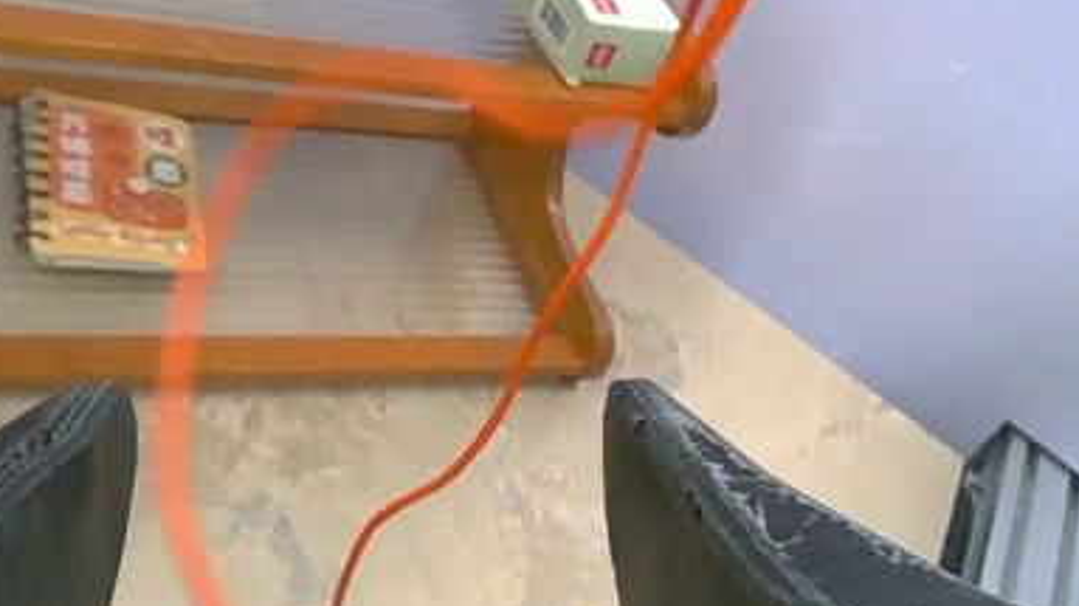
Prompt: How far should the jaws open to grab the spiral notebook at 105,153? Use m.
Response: 0.084

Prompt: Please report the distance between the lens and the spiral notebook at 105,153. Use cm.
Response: 57.9

